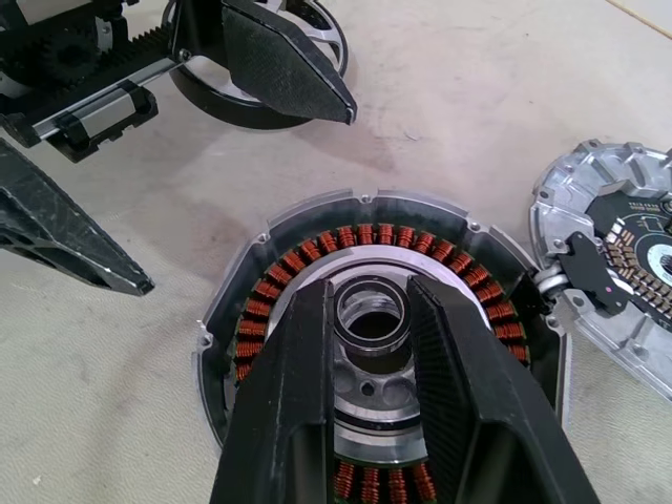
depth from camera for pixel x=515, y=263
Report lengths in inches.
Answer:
5.0
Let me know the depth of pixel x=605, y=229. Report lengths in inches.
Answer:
5.5
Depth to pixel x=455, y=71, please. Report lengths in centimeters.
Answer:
21.7
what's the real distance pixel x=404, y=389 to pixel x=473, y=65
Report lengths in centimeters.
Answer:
18.7
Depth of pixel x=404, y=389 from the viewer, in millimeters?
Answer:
104
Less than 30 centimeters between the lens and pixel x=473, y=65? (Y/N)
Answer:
Y.
